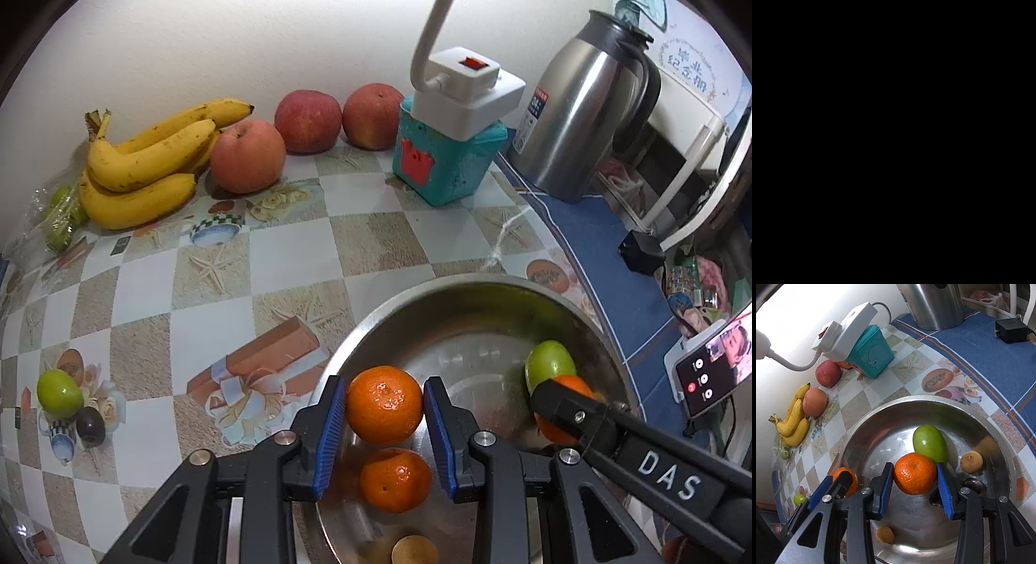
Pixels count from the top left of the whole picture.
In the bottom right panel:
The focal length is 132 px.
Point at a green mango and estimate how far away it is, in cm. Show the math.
Position in the image: (929, 444)
Edge pixels: (913, 432), (948, 454)
Apparent size = √((948 − 913)² + (454 − 432)²) = 41 px
True size ≈ 4.5 cm
Depth = focal length × true size ÷ apparent size = 132 × 4.5 ÷ 41 = 14.5 cm
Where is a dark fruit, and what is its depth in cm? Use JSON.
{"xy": [973, 485], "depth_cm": 12.1}
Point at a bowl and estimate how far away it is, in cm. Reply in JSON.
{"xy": [971, 431], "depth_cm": 13.7}
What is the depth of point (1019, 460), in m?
0.121
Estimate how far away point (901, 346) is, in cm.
24.3
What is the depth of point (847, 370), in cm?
29.2
